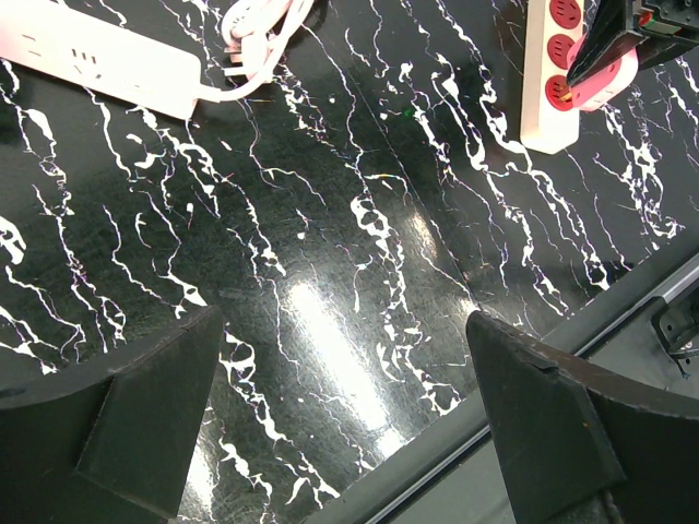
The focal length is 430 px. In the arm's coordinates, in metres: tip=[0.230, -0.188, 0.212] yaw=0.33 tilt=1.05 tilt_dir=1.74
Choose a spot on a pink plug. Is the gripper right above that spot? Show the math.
Pink plug: at (605, 84)
Where the gripper would land: (280, 328)
Error right in the image ≈ 0.248 m
Error up in the image ≈ 0.200 m
Image right, in the arm's axes = (cos(yaw), sin(yaw)) = (cos(0.33), sin(0.33)) = (0.946, 0.324)
Image up, in the arm's axes = (-sin(yaw), cos(yaw)) = (-0.324, 0.946)
Move = error right × image right + error up × image up = 0.248 × (0.946, 0.324) + 0.200 × (-0.324, 0.946) = (0.170, 0.270) m
New position = tip + move = (0.230, -0.188) + (0.170, 0.270) = (0.400, 0.082) m
Distance to move = √(0.170² + 0.270²) = 0.319 m
Lined up (within 0.02 m)? 0.319 ≥ 0.02, so no
